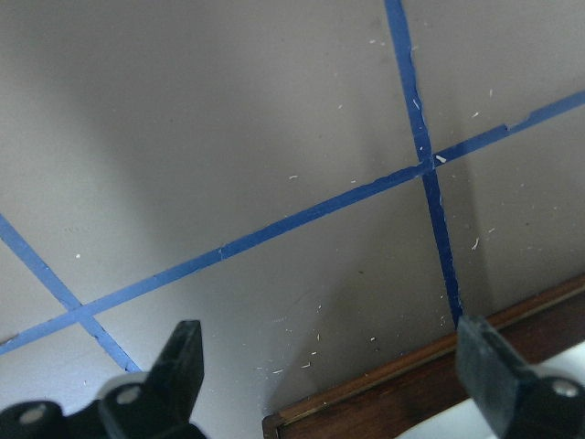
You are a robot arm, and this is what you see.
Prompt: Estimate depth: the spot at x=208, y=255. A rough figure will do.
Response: 268 millimeters

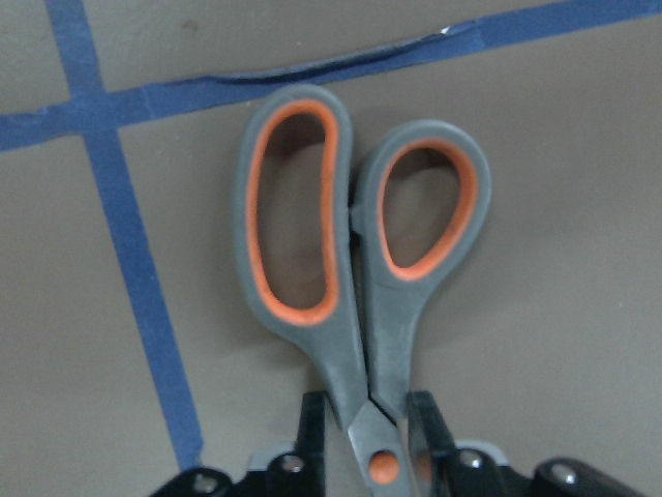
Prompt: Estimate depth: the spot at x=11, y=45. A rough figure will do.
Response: 134 millimeters

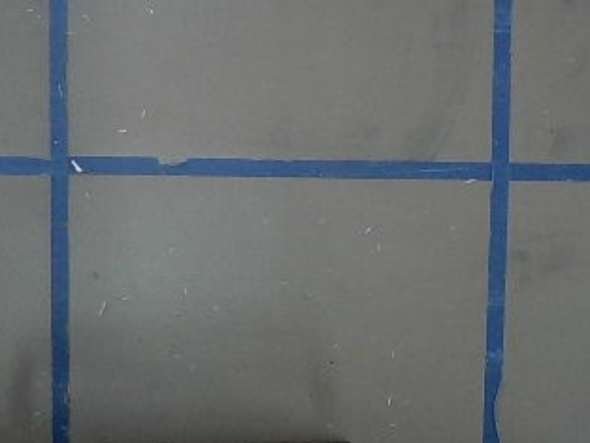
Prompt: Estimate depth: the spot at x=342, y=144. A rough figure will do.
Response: 489 millimeters

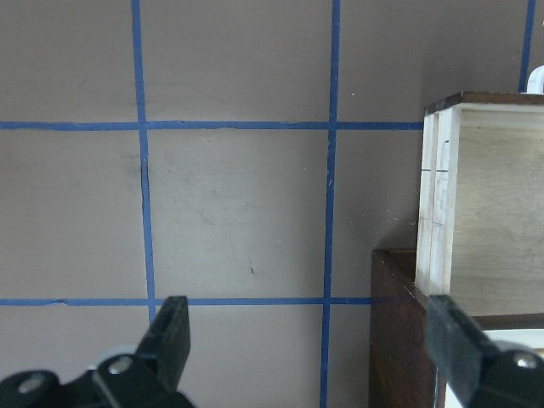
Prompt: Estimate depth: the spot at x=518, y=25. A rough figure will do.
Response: 484 millimeters

